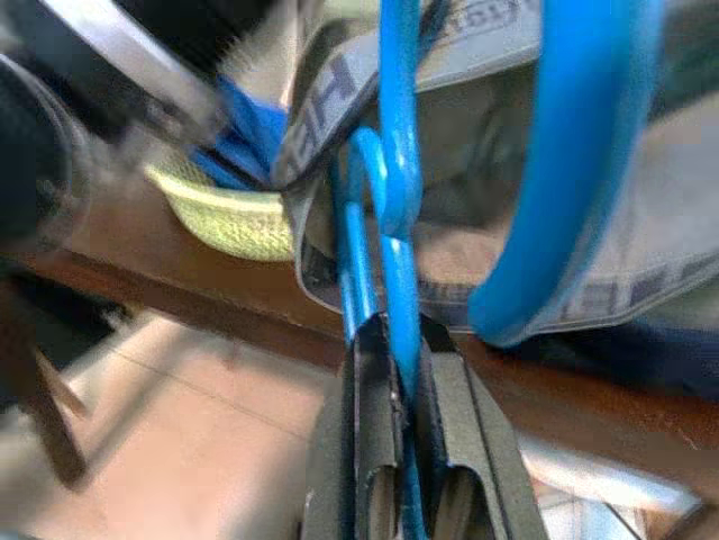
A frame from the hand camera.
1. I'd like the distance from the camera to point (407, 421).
Point (407, 421) lies at roughly 0.083 meters from the camera.
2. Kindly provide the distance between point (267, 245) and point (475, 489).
A string stretched from point (267, 245) to point (475, 489) would measure 0.437 meters.
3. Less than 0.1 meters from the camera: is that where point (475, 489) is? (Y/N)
Y.
